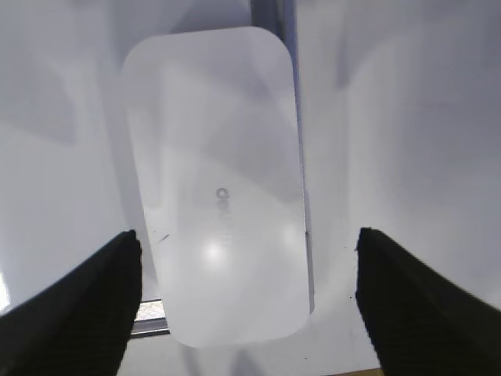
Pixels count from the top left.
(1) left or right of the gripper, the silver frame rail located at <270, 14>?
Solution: right
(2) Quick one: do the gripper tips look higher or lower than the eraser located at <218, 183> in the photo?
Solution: lower
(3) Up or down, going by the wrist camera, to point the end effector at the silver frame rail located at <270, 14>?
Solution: up
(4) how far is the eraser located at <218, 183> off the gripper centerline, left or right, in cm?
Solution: 1.1 centimeters left
